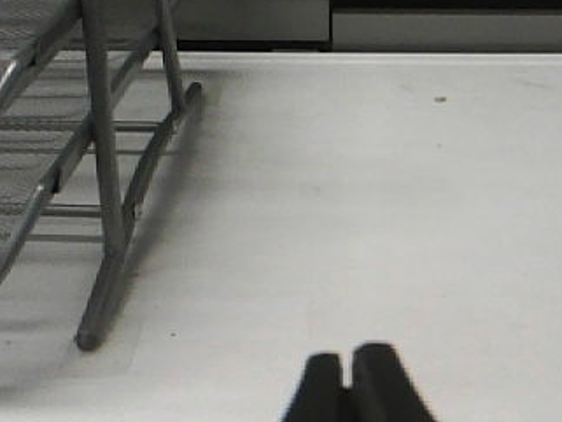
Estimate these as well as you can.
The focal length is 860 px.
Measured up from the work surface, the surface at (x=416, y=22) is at 2.5 cm.
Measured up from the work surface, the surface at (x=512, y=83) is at 0.0 cm.
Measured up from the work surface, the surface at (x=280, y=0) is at 4.3 cm.
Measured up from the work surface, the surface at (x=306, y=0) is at 4.3 cm.
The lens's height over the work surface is 25.9 cm.
